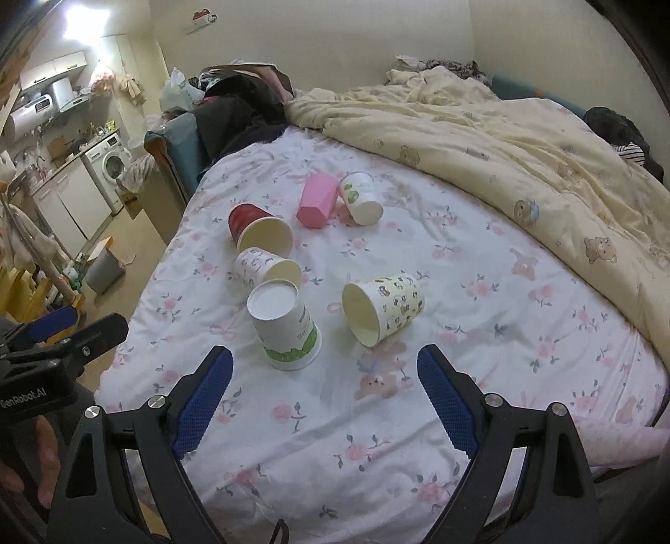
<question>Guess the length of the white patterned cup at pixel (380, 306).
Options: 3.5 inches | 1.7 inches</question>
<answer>3.5 inches</answer>
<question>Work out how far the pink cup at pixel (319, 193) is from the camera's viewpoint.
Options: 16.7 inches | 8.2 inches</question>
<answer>16.7 inches</answer>
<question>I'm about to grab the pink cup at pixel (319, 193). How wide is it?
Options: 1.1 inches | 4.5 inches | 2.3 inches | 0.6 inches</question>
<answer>2.3 inches</answer>
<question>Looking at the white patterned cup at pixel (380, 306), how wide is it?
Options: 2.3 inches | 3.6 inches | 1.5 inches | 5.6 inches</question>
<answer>2.3 inches</answer>
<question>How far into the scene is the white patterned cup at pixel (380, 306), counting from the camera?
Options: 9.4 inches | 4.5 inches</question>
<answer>9.4 inches</answer>
